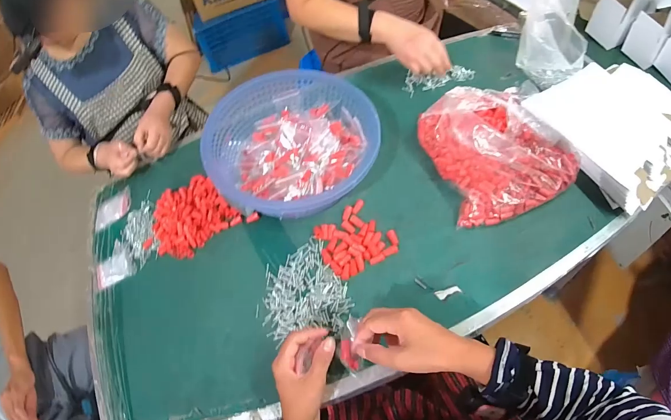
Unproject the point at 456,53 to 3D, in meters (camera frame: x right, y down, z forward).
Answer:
(0.296, -0.387, 0.779)

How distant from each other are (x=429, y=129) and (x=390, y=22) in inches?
9.05

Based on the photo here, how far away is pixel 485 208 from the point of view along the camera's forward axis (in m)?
0.49

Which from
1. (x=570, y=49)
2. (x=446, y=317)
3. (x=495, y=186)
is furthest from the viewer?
(x=570, y=49)

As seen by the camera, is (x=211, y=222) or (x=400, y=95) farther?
(x=400, y=95)

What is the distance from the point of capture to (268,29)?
194.7 centimetres

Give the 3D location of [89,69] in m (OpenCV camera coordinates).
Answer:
(-0.579, -0.309, 0.624)

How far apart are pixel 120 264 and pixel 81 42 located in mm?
506

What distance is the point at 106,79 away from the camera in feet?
2.12

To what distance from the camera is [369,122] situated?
53.7cm

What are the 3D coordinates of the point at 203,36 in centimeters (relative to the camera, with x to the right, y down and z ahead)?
(-85.9, -107.5, 193.4)

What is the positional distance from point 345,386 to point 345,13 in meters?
0.66

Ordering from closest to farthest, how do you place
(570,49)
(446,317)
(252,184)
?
(446,317)
(252,184)
(570,49)

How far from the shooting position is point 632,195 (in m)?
0.42

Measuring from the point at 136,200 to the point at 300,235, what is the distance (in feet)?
1.25

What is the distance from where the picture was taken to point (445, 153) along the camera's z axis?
1.809 ft

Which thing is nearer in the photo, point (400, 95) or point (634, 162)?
point (634, 162)

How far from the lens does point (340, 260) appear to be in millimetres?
514

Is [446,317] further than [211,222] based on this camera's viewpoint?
No

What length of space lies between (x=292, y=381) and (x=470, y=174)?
38.7 cm

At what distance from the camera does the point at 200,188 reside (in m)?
0.62

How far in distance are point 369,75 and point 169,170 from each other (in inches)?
18.92

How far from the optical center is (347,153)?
563 millimetres
